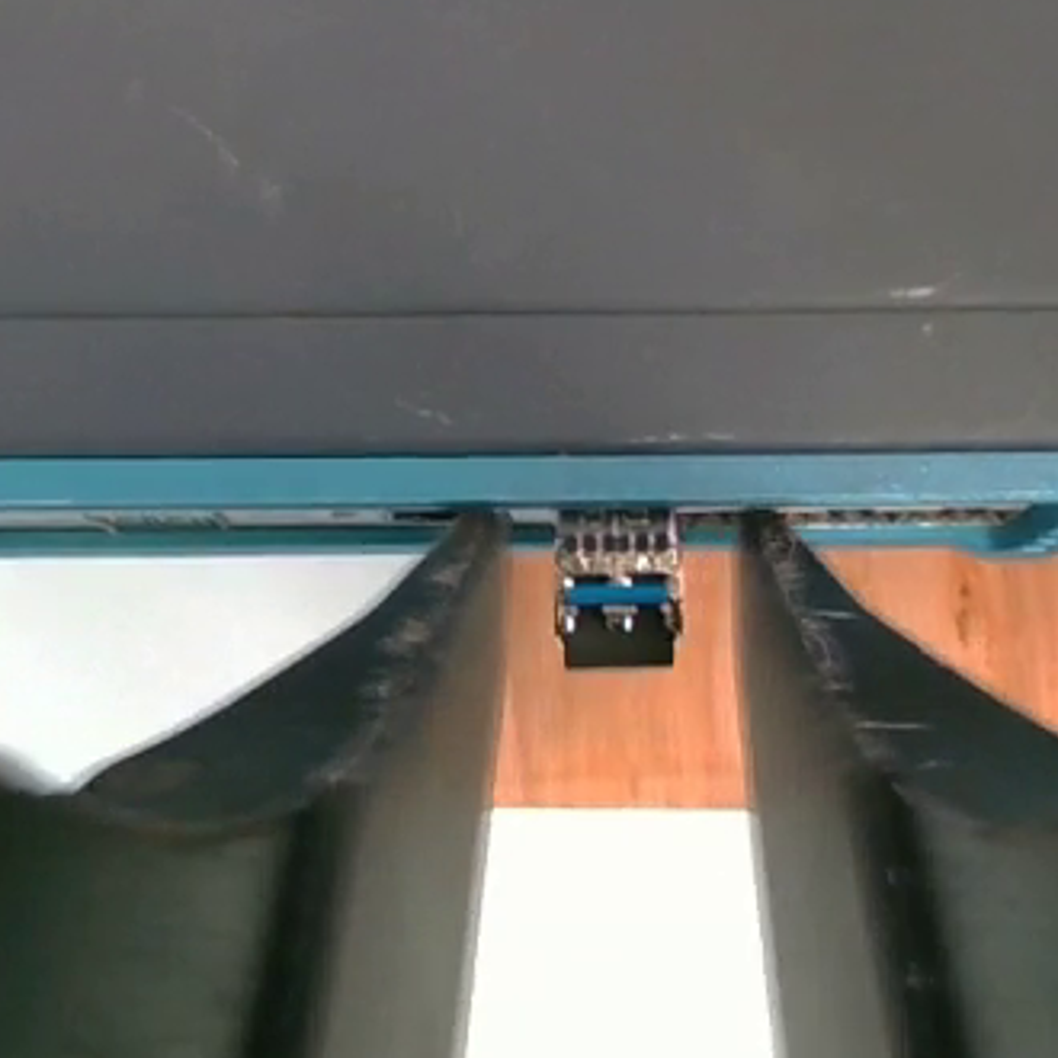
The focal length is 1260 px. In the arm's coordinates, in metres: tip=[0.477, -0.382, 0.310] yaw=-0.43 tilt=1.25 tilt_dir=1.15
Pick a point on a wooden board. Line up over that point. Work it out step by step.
Wooden board: pixel (1040, 626)
Spot straight below the gripper: (617, 542)
Gap right in the image ≈ 0.130 m
Gap up in the image ≈ 0.042 m (measured parallel to the ground, though from here the point appears below the landing spot)
Image right, in the arm's axes = (cos(yaw), sin(yaw)) = (cos(-0.43), sin(-0.43)) = (0.909, -0.417)
Image up, in the arm's axes = (-sin(yaw), cos(yaw)) = (0.417, 0.909)
Move = gap right × image right + gap up × image up = 0.130 × (0.909, -0.417) + 0.042 × (0.417, 0.909) = (0.136, -0.016) m
Goal = tip + move = (0.477, -0.382) + (0.136, -0.016) = (0.613, -0.398) m
Length of the move = √(0.136² + (-0.016)²) = 0.137 m
Lined up already (within 0.02 m)? 0.137 ≥ 0.02, so no
